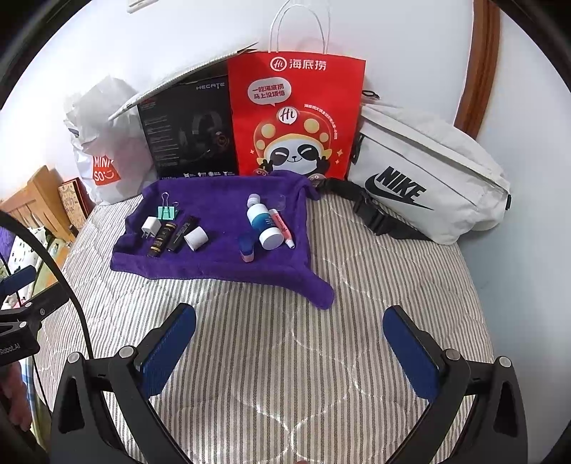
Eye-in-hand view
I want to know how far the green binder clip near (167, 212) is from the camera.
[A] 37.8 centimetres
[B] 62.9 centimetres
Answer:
A
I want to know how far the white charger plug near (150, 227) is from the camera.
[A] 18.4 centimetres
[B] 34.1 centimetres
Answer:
B
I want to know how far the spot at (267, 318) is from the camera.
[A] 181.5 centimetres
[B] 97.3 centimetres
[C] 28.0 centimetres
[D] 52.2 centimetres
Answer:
C
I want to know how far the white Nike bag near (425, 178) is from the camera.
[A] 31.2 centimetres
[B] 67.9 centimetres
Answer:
A
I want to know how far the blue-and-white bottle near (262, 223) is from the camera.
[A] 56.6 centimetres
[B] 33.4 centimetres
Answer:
B
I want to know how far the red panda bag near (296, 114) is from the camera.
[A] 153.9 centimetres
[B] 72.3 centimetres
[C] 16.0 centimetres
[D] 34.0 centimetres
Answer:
D
